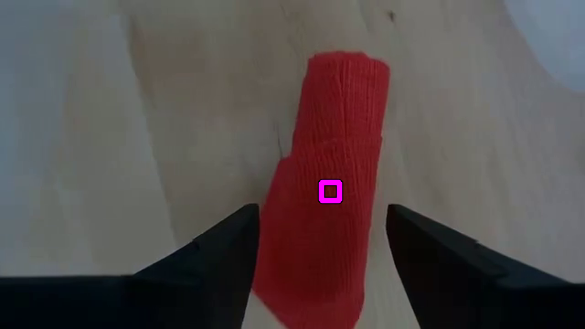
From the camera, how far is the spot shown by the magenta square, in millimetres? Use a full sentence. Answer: The camera's distance to the spot shown by the magenta square comes out to 115 mm.
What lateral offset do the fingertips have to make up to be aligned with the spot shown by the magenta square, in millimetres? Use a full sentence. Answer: The lateral offset of the spot shown by the magenta square from the gripper fingertips is 3 mm right.
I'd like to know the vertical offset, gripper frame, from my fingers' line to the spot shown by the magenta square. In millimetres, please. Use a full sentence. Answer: The end-effector-frame vertical offset from the gripper line to the spot shown by the magenta square comes out to 6 mm up.
